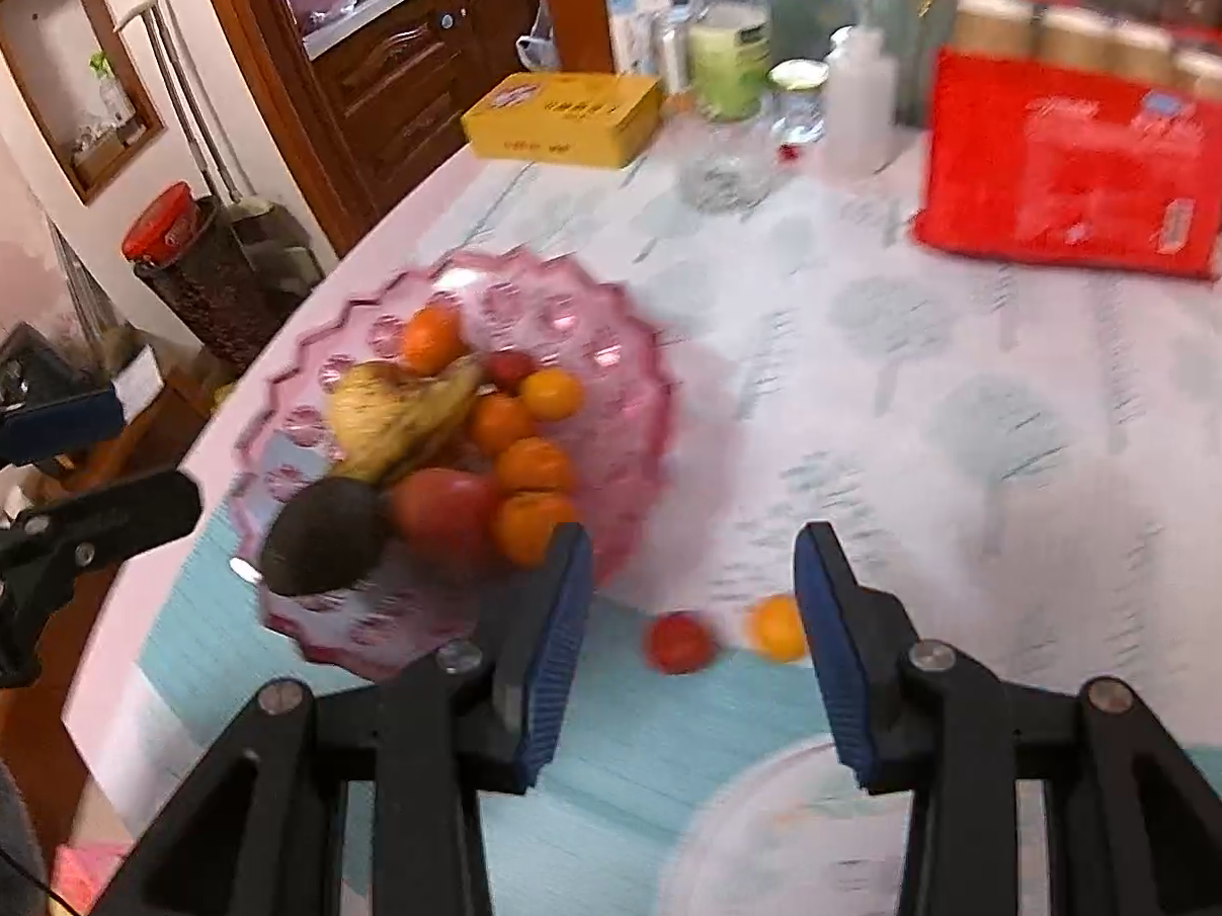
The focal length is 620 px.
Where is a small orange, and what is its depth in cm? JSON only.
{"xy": [530, 464], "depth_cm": 32.0}
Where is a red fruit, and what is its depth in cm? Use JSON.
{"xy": [681, 646], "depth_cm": 27.5}
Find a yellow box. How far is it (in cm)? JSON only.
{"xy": [597, 120], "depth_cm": 52.6}
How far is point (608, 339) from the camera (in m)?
0.361
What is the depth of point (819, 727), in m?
0.268
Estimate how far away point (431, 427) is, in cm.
31.0
